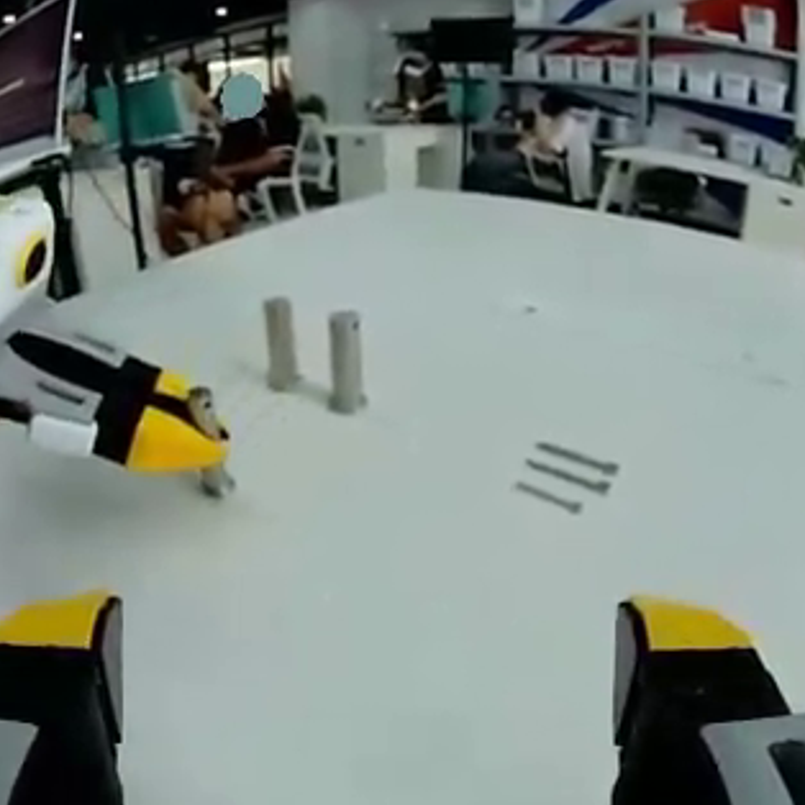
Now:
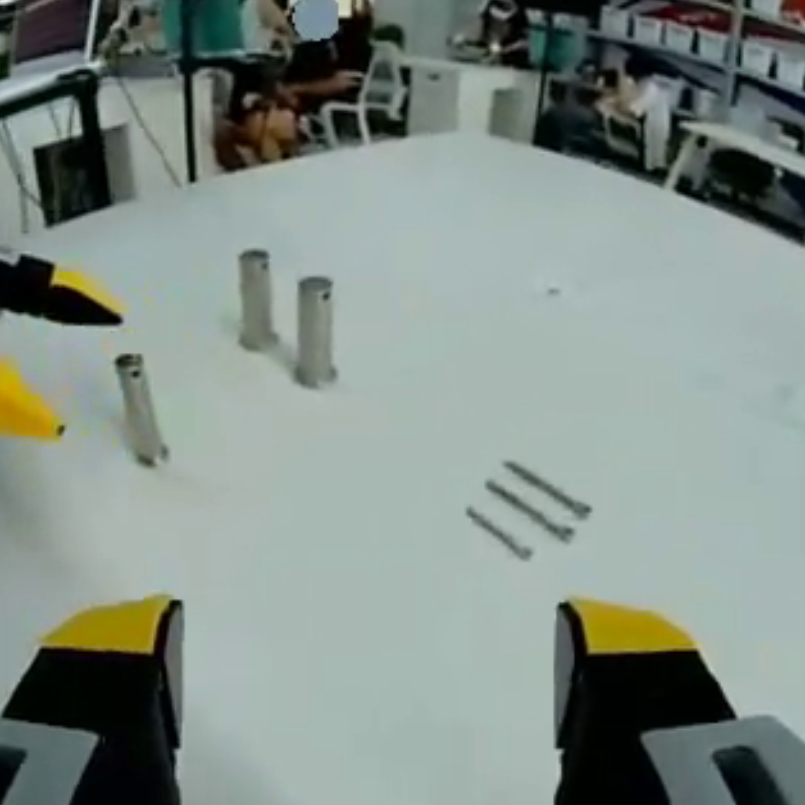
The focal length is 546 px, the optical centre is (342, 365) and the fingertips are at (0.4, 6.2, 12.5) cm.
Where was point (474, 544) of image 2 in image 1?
[525, 511]
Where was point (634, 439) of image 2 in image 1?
[636, 410]
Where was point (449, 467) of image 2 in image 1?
[489, 457]
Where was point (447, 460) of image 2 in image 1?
[485, 452]
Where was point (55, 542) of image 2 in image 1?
[129, 577]
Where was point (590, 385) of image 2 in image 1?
[587, 376]
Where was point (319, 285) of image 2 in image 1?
[348, 318]
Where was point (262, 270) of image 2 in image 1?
[286, 316]
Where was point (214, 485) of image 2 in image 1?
[278, 508]
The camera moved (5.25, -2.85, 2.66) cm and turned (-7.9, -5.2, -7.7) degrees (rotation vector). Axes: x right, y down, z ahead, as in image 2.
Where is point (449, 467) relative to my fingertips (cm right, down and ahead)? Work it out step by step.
In image 1: (489, 457)
Lens distortion: small
With the camera's turn undone = (489, 457) rotated by (7.9, 5.2, 7.7) degrees = (532, 405)
Shift in x = 532 - 449 = 83 px
Pixels from centre = 532 - 342 = 190 px
Depth = (focal length · move right - pixels from centre · move ahead) / shift = (546 · 5.25 - 190 · 2.66) / 83 = (2866.5 - 505.4) / 83 = 2361.1 / 83 = 28.4 cm
Right of the camera ≈ 5.8 cm
Down from the camera ≈ 5.5 cm
Offset = (right, down, depth) - fingertips = (5.8, 5.5, 28.4) - (0.4, 6.2, 12.5) = (5.4, -0.7, 15.9) cm
Between the fingers? no
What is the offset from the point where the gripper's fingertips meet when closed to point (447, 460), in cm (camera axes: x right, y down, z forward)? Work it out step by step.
In image 1: (485, 452)
Lens distortion: small
With the camera's turn undone = (485, 452) rotated by (7.9, 5.2, 7.7) degrees = (529, 399)
Shift in x = 529 - 447 = 82 px
Pixels from centre = 529 - 342 = 187 px
Depth = (focal length · move right - pixels from centre · move ahead) / shift = (546 · 5.25 - 187 · 2.66) / 82 = (2866.5 - 497.42) / 82 = 2369.08 / 82 = 28.9 cm
Right of the camera ≈ 5.7 cm
Down from the camera ≈ 5.2 cm
Offset = (right, down, depth) - fingertips = (5.7, 5.2, 28.9) - (0.4, 6.2, 12.5) = (5.3, -1.0, 16.4) cm
Between the fingers? no
